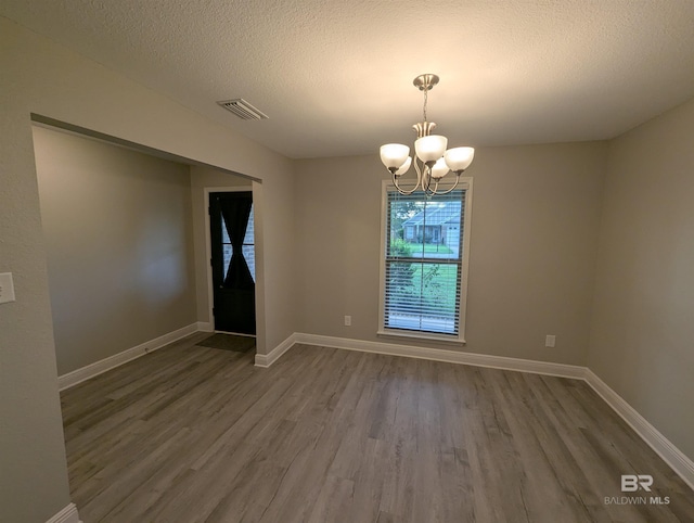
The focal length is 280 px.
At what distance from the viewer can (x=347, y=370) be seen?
3221mm

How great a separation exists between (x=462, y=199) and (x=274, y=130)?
7.02 feet

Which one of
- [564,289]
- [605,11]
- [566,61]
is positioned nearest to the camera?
[605,11]

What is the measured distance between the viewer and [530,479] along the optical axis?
1813mm

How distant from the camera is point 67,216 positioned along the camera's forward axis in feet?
9.27

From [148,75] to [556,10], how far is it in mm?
2098

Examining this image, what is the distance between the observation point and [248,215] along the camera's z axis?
4043 millimetres

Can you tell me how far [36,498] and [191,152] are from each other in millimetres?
2133

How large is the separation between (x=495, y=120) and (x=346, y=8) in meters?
1.72

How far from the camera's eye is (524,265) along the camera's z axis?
123 inches

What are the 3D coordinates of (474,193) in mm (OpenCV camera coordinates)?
(1424, -758, 3174)

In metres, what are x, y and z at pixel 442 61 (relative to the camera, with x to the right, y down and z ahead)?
(0.52, -1.08, 1.53)

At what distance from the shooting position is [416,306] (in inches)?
139

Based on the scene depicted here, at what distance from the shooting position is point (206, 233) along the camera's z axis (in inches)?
166

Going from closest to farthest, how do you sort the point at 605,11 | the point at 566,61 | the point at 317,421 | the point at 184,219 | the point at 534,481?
the point at 605,11 < the point at 566,61 < the point at 534,481 < the point at 317,421 < the point at 184,219

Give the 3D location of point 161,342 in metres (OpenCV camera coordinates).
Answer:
(-2.49, 1.08, 3.80)

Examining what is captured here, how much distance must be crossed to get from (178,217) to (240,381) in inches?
98.4

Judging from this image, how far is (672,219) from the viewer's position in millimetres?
2045

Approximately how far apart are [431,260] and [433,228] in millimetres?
389

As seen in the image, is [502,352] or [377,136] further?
[502,352]

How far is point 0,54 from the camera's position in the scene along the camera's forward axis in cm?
118

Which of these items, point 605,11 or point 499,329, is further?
point 499,329

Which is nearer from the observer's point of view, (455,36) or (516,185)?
(455,36)
